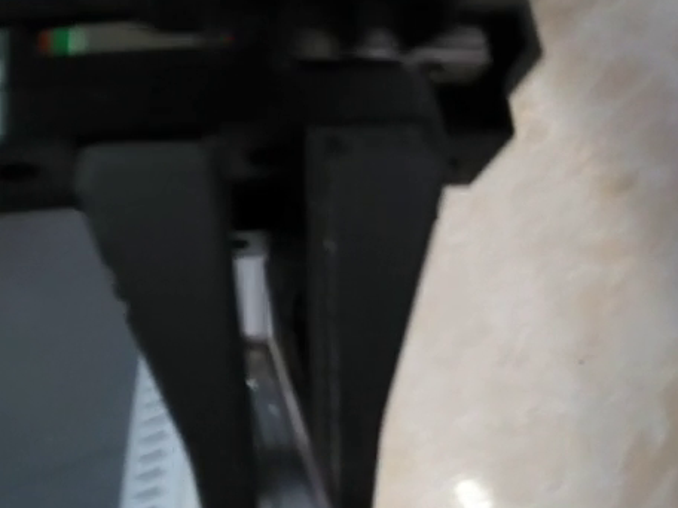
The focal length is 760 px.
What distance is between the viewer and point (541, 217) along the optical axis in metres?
0.333

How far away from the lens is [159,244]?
10.5cm

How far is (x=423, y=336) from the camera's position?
0.328 m

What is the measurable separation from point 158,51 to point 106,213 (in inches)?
1.02

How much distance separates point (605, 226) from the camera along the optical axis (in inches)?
12.25

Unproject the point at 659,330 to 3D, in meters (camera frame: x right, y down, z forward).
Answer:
(0.118, 0.028, 0.267)

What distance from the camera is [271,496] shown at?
0.110 meters

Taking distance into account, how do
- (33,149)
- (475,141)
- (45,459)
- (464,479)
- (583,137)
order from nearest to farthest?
(33,149), (475,141), (464,479), (583,137), (45,459)

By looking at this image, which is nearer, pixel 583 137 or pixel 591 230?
pixel 591 230

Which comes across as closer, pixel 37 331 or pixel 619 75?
pixel 619 75

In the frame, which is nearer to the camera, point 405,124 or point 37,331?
point 405,124

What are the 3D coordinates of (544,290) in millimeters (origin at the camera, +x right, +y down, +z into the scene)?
(85, 15, 308)

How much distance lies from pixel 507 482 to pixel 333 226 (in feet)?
0.608

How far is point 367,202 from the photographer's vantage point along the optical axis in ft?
0.366

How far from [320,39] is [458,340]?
21.9 centimetres

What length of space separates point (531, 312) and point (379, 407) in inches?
8.06

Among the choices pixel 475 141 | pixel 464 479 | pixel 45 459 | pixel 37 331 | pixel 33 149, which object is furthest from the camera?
pixel 37 331

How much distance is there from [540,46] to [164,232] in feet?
0.236

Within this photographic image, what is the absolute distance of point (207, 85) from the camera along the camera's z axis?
109mm

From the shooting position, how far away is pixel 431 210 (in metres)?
0.114

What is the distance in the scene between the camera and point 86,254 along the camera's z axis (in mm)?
545

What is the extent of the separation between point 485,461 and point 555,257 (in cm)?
9.4

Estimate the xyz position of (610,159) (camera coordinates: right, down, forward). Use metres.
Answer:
(0.122, -0.043, 0.333)
